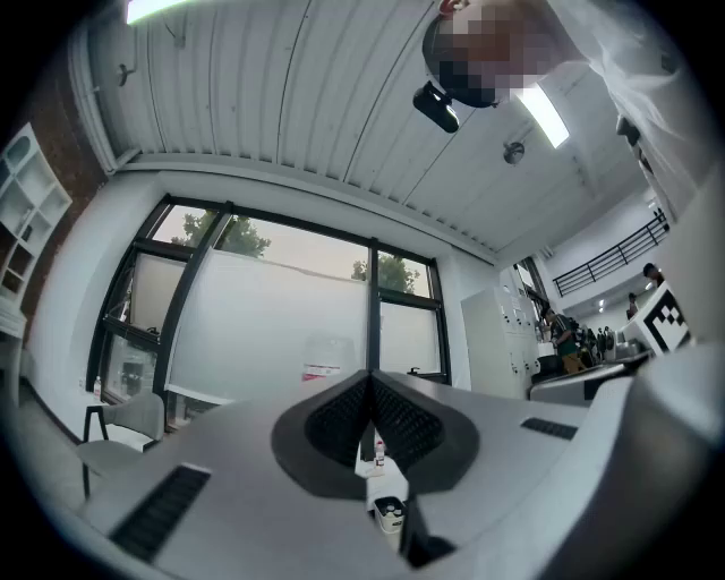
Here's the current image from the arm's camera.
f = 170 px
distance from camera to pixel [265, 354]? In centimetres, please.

116.8

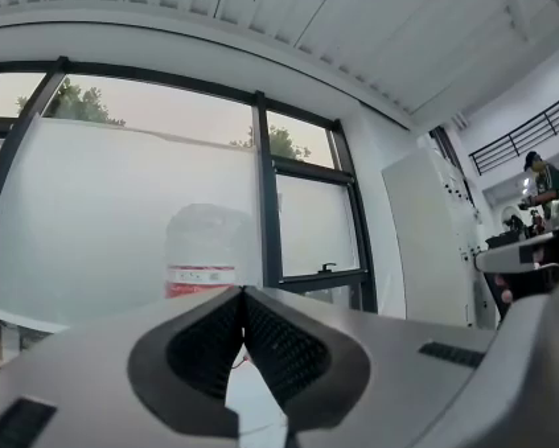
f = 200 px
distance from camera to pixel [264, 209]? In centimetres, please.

123.6

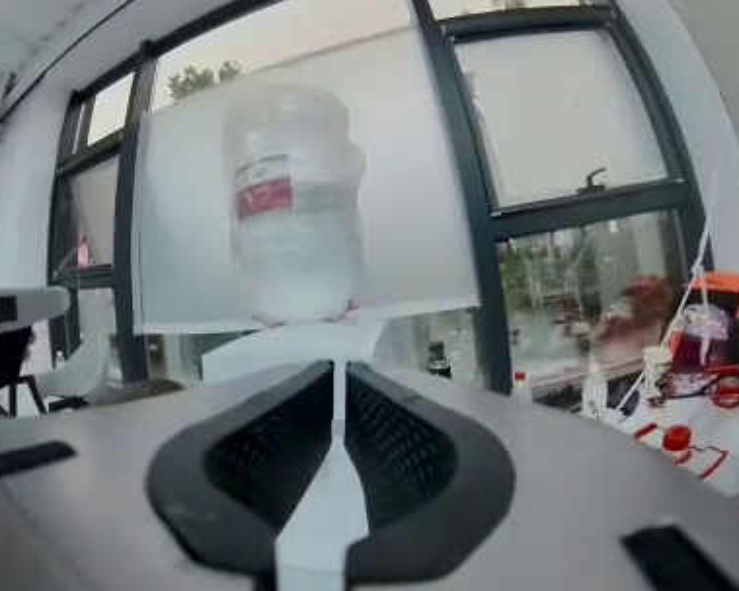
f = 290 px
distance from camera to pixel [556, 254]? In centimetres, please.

99.4

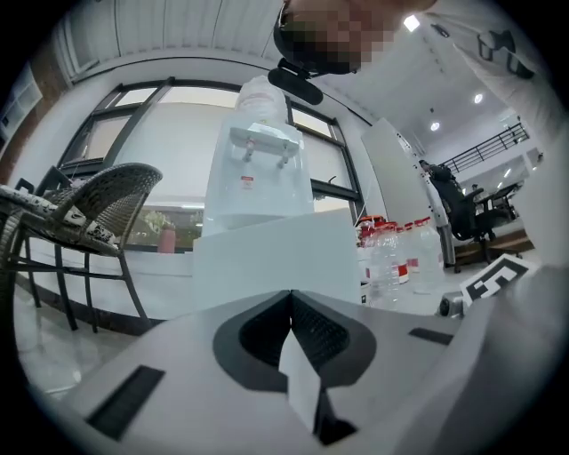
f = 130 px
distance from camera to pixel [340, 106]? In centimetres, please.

166.3

